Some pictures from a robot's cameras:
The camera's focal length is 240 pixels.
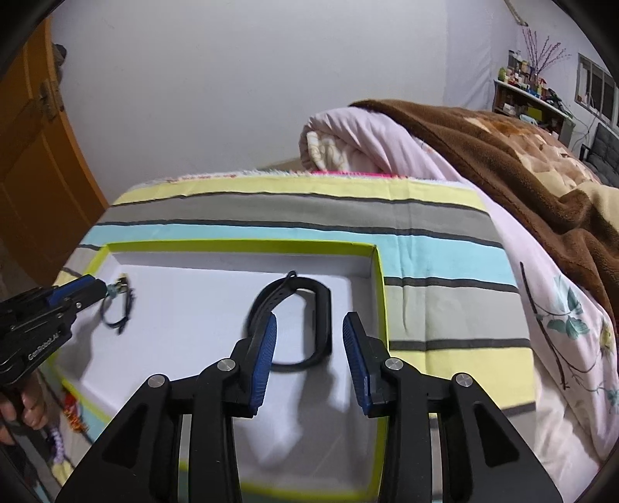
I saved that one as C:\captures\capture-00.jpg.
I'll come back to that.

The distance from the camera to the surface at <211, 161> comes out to 108 centimetres.
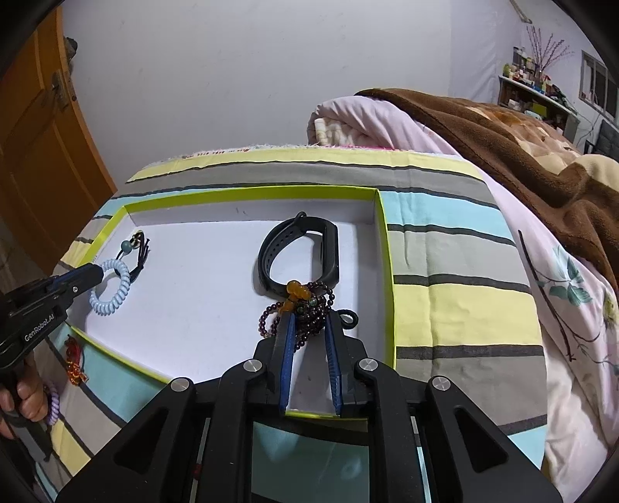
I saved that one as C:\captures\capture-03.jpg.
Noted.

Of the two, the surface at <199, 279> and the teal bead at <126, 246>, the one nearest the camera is the surface at <199, 279>.
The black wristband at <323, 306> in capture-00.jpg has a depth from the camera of 14 centimetres.
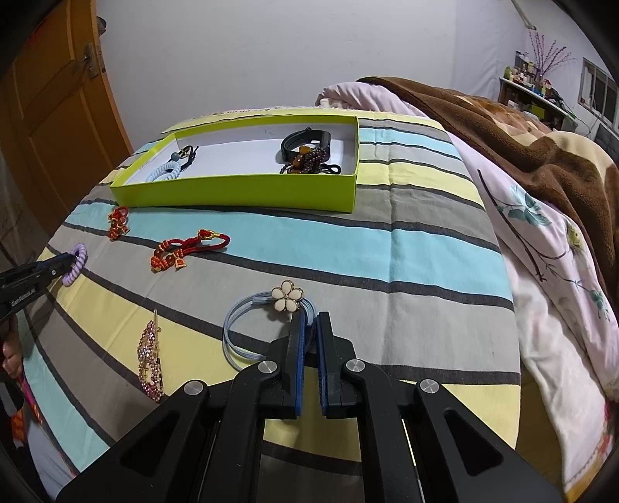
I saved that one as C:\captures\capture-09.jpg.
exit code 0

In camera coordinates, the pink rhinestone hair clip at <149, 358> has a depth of 11 centimetres.
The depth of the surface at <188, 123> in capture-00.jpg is 89 centimetres.
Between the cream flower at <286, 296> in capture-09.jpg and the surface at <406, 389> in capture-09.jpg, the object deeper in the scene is the cream flower at <286, 296> in capture-09.jpg.
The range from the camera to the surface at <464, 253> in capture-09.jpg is 14 centimetres.
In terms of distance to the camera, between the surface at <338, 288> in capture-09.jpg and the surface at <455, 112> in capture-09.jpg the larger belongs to the surface at <455, 112> in capture-09.jpg.
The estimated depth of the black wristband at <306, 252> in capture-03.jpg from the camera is 18 centimetres.
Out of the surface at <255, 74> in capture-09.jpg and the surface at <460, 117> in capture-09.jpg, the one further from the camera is the surface at <255, 74> in capture-09.jpg.
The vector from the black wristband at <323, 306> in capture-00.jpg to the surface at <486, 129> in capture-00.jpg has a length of 63 centimetres.
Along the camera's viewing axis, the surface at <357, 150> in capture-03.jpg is 28 centimetres out.
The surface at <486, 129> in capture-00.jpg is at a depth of 41 centimetres.
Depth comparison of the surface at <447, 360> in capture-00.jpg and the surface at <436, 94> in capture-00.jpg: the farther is the surface at <436, 94> in capture-00.jpg.
